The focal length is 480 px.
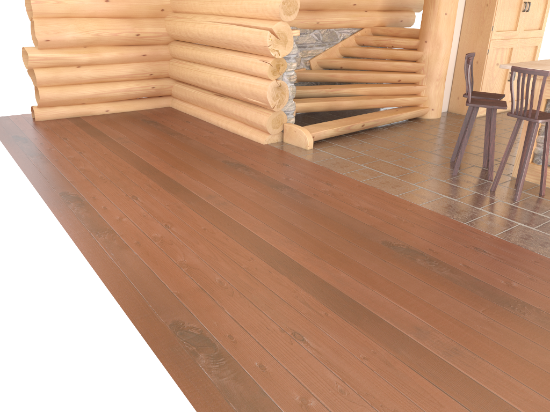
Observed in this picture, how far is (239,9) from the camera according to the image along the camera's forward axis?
671 cm

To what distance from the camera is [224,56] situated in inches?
280

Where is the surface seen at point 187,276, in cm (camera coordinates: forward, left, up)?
(349, 64, -52)

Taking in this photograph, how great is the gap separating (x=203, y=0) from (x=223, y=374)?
254 inches

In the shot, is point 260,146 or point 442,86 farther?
point 442,86

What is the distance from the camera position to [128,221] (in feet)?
14.2

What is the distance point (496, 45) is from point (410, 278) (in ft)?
20.8

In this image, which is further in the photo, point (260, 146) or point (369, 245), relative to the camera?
point (260, 146)

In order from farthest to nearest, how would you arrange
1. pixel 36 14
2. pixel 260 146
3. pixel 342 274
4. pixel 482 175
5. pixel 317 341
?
pixel 36 14 > pixel 260 146 > pixel 482 175 > pixel 342 274 > pixel 317 341

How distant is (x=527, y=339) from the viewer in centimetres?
291

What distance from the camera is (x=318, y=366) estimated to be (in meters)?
2.66

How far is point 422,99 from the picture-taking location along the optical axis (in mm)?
8232

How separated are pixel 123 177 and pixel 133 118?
9.70ft

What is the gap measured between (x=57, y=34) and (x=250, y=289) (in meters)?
6.10

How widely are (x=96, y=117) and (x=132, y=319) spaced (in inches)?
231

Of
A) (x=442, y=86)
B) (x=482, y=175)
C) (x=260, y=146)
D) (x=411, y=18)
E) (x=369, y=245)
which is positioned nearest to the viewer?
(x=369, y=245)

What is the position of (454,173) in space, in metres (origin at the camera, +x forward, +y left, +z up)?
(5.65, -2.13, 0.39)

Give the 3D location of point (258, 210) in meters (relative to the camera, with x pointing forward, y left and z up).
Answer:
(4.61, 0.16, -0.04)

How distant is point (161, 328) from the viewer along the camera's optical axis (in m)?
2.94

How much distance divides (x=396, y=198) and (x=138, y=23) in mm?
5641

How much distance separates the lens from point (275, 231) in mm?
4201

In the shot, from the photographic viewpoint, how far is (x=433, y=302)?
3.25 m
